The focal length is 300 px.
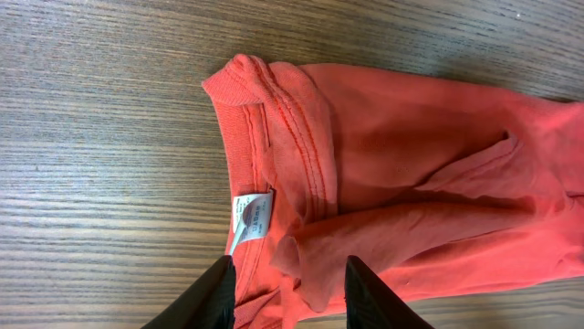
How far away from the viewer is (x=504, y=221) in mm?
217

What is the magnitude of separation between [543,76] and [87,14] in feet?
0.847

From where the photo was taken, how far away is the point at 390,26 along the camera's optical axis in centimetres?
15.4

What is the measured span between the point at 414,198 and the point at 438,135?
0.144 ft

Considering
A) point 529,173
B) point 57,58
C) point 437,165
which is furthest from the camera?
point 529,173

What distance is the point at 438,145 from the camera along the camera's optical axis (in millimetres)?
188

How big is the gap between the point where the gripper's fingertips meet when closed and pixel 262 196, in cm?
8.0

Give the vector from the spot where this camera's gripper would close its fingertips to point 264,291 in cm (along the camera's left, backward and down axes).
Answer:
(1.8, -10.7, 5.2)

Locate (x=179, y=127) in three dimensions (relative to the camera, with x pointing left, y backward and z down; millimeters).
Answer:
(60, -156, -20)

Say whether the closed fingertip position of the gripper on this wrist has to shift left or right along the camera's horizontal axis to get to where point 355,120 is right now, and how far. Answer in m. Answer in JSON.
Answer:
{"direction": "right", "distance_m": 0.037}

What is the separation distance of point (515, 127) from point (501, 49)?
0.182 feet

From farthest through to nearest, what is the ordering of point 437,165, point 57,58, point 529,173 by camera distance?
1. point 529,173
2. point 437,165
3. point 57,58

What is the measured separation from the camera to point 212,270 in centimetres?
8.1

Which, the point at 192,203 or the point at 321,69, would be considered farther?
the point at 192,203

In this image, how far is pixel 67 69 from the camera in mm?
133

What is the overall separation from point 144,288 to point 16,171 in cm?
10.5

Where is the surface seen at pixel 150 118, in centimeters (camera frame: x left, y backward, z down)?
(7.3, -15.0, -2.4)

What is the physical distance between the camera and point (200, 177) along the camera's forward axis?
0.172 metres

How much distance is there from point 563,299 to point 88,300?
482 millimetres

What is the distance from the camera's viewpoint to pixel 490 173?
20.4cm

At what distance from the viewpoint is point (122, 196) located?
0.167m

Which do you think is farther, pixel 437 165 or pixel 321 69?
pixel 437 165

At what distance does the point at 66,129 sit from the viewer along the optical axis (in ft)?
0.473

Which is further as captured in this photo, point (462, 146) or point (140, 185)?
point (462, 146)

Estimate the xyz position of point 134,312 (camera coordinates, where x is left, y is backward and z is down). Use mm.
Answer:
(113, -210, 105)

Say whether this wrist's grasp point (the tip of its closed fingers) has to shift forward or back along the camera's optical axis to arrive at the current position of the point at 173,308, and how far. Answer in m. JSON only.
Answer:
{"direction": "back", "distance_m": 0.033}

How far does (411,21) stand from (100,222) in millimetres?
207
